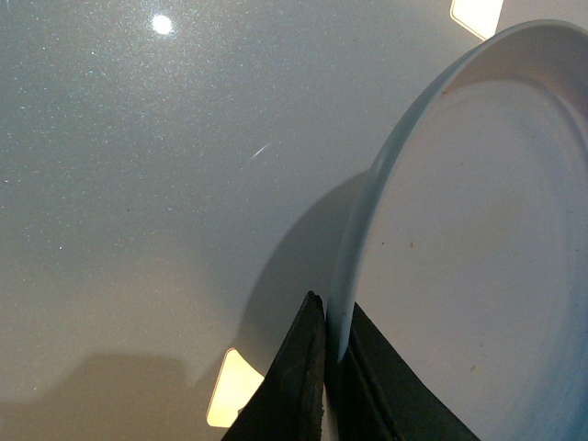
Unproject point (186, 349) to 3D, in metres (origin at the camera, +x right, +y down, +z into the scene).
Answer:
(-0.043, 0.050, 0.149)

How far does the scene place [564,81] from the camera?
0.145m

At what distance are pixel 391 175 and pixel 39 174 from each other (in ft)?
0.402

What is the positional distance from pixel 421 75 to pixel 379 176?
0.145 metres

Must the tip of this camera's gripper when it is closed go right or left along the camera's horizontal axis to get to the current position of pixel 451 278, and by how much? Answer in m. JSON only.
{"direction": "right", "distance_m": 0.050}

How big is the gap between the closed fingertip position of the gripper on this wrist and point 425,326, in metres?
0.051

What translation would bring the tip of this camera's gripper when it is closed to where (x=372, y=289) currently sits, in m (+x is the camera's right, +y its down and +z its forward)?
(0.016, -0.001, 0.014)

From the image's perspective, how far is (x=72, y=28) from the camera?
0.440 feet

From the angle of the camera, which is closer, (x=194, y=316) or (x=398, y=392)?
(x=398, y=392)

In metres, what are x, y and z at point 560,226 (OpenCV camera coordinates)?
(0.128, 0.000, 0.174)

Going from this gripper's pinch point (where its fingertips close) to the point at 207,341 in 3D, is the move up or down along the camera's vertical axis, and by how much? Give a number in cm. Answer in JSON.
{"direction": "down", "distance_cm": 2.7}

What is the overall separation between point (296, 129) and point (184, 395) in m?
0.124

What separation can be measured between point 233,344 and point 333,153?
0.098m

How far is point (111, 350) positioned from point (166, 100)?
99 mm

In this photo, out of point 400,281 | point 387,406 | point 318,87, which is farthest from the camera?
point 318,87

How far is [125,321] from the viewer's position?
14.0cm

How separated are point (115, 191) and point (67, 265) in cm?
3.2

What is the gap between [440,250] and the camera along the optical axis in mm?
131

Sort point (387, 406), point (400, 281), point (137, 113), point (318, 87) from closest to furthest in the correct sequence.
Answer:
point (387, 406)
point (400, 281)
point (137, 113)
point (318, 87)

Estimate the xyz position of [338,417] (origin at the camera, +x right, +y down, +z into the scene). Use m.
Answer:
(0.011, 0.045, 0.085)

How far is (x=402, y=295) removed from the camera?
12.3 cm

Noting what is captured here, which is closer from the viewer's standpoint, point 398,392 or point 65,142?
point 398,392

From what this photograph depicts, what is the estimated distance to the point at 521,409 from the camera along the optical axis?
0.169 m

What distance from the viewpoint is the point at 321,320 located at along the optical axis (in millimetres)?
84

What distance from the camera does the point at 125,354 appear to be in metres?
0.140

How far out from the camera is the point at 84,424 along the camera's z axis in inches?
5.31

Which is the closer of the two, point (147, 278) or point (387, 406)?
point (387, 406)
